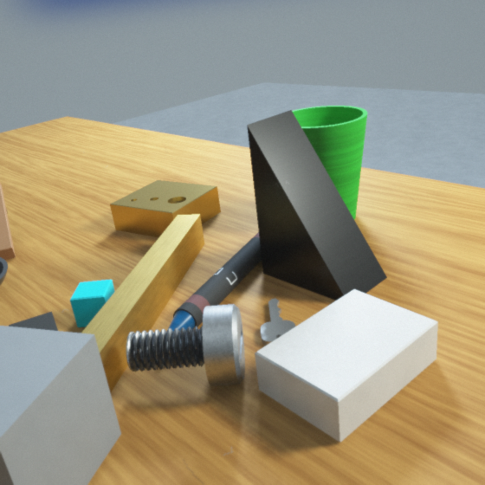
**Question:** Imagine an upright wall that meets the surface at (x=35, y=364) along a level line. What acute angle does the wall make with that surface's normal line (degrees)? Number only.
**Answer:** 0

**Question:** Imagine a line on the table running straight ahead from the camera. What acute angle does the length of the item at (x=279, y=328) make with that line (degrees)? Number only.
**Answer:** 2

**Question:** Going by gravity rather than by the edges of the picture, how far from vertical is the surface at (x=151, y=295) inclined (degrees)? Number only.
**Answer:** 0

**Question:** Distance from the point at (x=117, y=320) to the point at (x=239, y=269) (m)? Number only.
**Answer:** 0.092

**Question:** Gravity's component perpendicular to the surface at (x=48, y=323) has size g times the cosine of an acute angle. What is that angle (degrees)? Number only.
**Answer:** 0

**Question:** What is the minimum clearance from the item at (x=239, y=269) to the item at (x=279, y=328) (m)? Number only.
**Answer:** 0.026

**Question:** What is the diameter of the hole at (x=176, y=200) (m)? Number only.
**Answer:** 0.015

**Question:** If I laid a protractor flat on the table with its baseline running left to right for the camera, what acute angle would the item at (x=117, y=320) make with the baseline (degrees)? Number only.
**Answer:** 78

